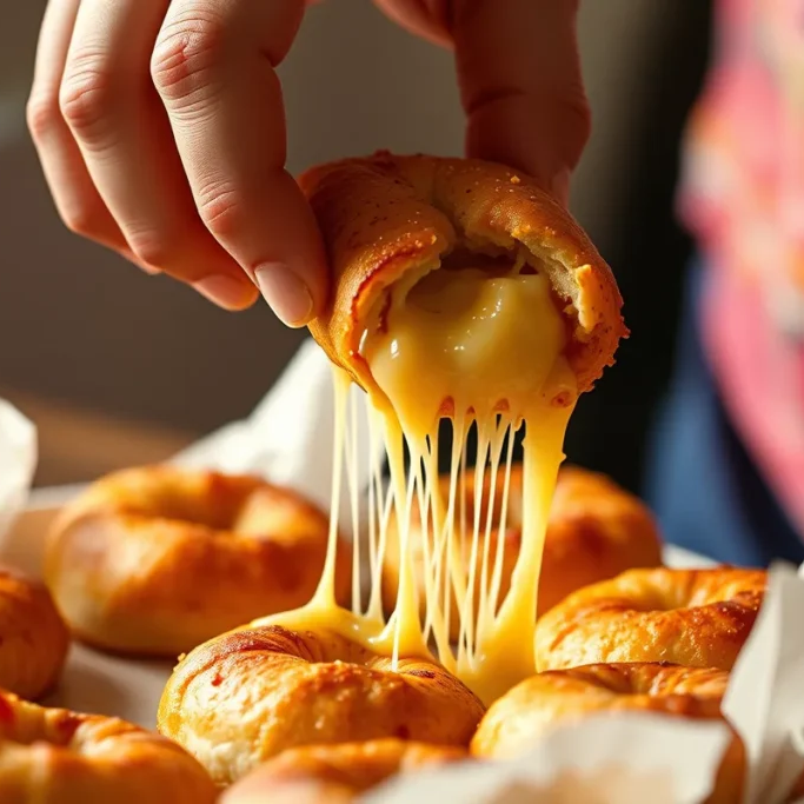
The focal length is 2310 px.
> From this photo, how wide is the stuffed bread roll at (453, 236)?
I'd say 5.4 cm.
